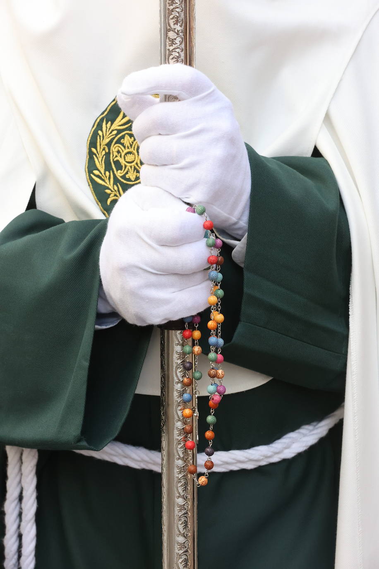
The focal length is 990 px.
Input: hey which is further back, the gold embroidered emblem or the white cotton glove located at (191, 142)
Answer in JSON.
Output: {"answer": "gold embroidered emblem"}
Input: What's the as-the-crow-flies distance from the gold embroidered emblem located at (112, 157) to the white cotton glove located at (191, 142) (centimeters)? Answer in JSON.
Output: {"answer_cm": 16.3}
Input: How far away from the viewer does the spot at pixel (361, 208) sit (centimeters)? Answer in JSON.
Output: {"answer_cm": 84.7}
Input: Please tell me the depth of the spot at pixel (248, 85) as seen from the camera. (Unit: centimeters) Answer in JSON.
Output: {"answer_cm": 90.4}
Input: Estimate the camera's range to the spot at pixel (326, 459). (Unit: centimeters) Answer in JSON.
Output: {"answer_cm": 89.6}
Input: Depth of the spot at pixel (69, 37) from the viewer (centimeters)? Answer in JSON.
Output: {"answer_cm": 91.8}
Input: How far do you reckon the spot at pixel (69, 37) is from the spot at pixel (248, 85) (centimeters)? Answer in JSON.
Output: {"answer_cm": 17.1}
